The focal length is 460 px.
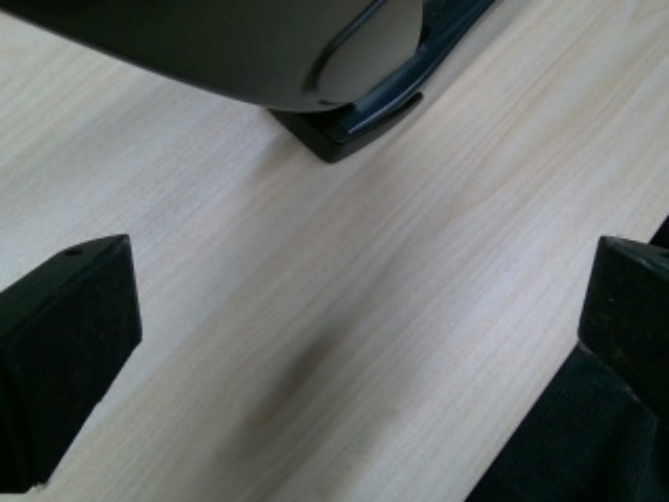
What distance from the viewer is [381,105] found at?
17.3 centimetres

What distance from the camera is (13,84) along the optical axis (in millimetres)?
171

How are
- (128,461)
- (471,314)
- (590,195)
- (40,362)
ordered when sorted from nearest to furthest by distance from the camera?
(40,362) → (128,461) → (471,314) → (590,195)

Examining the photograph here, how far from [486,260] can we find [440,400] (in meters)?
0.06

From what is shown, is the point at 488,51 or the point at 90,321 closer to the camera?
the point at 90,321

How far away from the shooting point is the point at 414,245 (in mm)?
175

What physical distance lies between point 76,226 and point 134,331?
0.298ft

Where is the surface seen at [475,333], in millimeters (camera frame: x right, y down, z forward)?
(53, 31, 170)

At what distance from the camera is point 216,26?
0.229 ft

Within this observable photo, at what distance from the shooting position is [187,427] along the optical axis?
149 millimetres

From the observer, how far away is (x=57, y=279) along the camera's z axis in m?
0.07

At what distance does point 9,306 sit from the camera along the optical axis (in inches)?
2.52

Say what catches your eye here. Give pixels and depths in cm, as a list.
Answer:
- stapler (304, 53): 9.4 cm

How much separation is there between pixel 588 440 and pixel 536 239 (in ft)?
0.27

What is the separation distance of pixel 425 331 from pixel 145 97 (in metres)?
0.14

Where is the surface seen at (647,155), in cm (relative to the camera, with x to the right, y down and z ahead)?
(13.8, -4.2, 20.0)

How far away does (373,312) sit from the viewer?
0.547ft

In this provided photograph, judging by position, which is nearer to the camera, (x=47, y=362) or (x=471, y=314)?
(x=47, y=362)
